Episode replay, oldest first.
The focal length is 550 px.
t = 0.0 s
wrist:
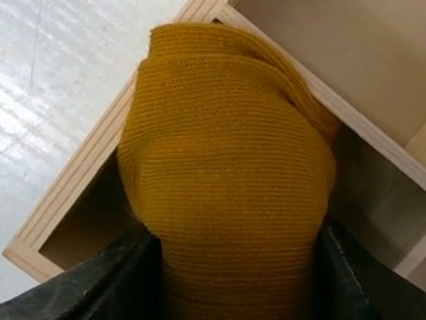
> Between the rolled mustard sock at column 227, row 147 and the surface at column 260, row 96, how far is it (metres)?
0.013 metres
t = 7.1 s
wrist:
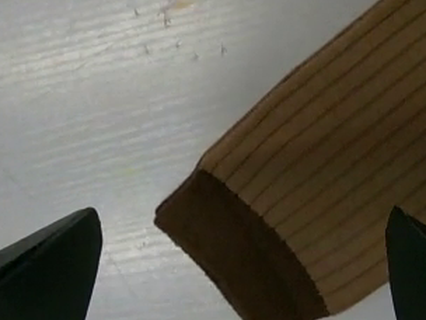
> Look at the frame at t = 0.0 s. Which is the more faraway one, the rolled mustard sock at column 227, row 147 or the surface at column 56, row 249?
the surface at column 56, row 249
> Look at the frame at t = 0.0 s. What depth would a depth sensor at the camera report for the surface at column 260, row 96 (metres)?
0.118 metres
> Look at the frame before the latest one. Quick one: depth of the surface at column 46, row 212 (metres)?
0.134 metres
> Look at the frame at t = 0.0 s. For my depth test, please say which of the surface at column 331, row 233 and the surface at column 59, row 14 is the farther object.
the surface at column 59, row 14
